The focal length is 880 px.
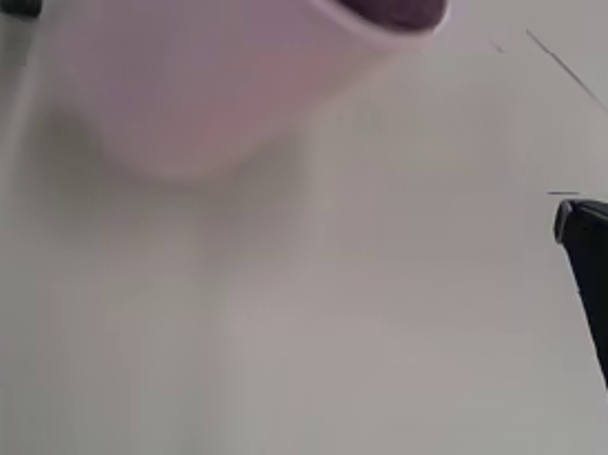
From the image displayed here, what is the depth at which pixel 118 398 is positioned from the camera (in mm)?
272

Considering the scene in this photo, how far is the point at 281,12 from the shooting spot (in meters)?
0.201

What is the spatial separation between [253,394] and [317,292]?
0.042 metres

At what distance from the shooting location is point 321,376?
0.934 feet

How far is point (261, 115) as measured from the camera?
23.6cm

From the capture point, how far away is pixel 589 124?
1.186 ft

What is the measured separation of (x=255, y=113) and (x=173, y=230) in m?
0.082

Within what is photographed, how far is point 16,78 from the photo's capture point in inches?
12.55

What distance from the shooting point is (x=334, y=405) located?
0.920ft

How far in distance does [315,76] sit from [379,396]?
11.3 cm

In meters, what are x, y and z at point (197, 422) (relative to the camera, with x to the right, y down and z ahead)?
(-0.033, 0.060, 0.272)

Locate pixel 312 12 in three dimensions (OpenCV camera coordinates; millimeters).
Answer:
(2, -50, 199)

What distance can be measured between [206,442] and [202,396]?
0.048ft

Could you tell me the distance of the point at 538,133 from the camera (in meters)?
0.355

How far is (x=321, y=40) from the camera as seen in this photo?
20.7 centimetres

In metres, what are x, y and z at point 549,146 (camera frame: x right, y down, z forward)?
(0.096, -0.032, 0.352)
